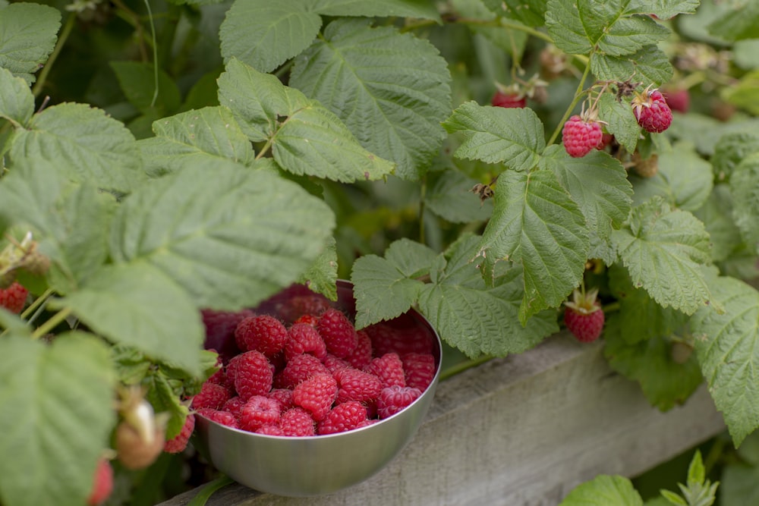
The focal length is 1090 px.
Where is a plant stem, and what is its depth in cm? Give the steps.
Location: (572, 105)
Edges: (549, 145), (590, 64)
Apparent span = sqrt((590 - 549)**2 + (145 - 64)**2) = 91 px
Real span ~ 4.7 cm
Depth = focal length * real span / apparent span = 1090 * 4.7 / 91 = 56.3 cm
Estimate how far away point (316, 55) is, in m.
0.631
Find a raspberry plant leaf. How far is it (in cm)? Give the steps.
Location: (222, 233)
Edges: (111, 228), (327, 236)
Apparent span = sqrt((327 - 111)**2 + (236 - 228)**2) = 216 px
Real span ~ 8.6 cm
Depth = focal length * real span / apparent span = 1090 * 8.6 / 216 = 43.4 cm
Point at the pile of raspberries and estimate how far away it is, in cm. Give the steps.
Location: (310, 369)
Edges: (203, 385), (436, 365)
Apparent span = sqrt((436 - 203)**2 + (385 - 365)**2) = 234 px
Real span ~ 12.0 cm
Depth = focal length * real span / apparent span = 1090 * 12.0 / 234 = 55.9 cm
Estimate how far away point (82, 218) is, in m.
0.430
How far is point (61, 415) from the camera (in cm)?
39.2
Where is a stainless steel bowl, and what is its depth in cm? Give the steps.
Location: (315, 451)
Edges: (226, 474), (433, 394)
Apparent span = sqrt((433 - 226)**2 + (474 - 394)**2) = 222 px
Real span ~ 10.8 cm
Depth = focal length * real span / apparent span = 1090 * 10.8 / 222 = 53.0 cm
